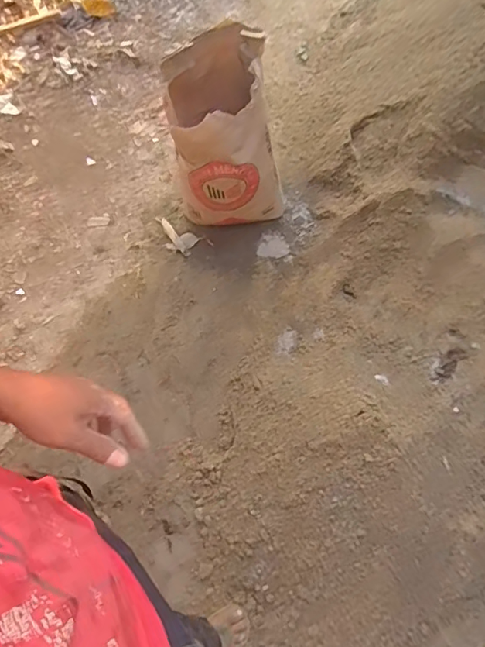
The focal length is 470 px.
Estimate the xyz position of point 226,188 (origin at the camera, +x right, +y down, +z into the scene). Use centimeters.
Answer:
(-5.3, -41.4, 147.8)

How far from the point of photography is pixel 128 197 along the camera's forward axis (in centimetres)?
181.7

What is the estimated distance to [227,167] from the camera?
1389 millimetres

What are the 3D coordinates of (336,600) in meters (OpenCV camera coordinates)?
(0.230, 0.679, 1.133)

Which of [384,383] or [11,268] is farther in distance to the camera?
[11,268]

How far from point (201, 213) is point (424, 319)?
83.5 centimetres

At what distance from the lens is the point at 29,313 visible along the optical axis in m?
1.616

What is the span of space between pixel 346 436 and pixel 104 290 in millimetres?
954

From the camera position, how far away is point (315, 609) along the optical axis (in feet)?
3.730

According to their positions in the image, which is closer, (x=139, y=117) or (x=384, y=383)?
(x=384, y=383)

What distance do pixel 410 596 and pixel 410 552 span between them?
0.117m

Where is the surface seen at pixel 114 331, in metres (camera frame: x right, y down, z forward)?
(-0.429, 0.028, 1.551)

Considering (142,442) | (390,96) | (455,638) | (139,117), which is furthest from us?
(139,117)

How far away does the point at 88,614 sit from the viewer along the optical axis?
32.9cm

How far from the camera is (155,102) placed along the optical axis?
2053 mm

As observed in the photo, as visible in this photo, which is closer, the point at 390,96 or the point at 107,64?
the point at 390,96

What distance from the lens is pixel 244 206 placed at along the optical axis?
5.238 feet

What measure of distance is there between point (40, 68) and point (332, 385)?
6.303 ft

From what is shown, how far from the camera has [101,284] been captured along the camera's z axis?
1630 millimetres

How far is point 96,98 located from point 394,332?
1582 mm

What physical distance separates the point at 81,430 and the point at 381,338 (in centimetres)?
127.0

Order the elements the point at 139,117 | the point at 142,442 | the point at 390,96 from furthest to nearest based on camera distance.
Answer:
the point at 139,117, the point at 390,96, the point at 142,442

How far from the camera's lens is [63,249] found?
1.710 meters
